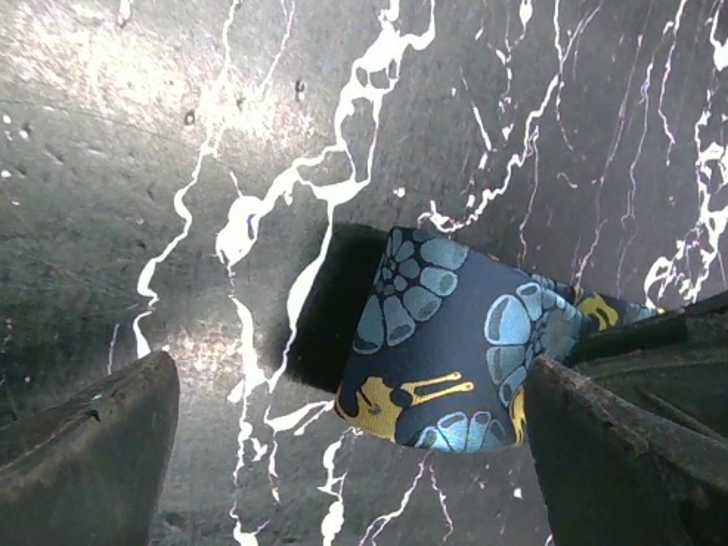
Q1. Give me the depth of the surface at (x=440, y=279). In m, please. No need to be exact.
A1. 0.18

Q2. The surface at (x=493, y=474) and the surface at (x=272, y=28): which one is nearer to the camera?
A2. surface at (x=272, y=28)

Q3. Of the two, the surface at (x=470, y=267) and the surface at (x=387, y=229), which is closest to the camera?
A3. surface at (x=470, y=267)

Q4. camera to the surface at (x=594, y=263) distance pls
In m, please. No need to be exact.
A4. 0.28

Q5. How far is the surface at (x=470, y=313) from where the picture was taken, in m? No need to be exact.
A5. 0.18

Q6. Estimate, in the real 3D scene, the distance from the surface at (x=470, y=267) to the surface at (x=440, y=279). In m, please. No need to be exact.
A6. 0.01

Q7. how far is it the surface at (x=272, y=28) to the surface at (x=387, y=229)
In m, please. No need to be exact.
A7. 0.07

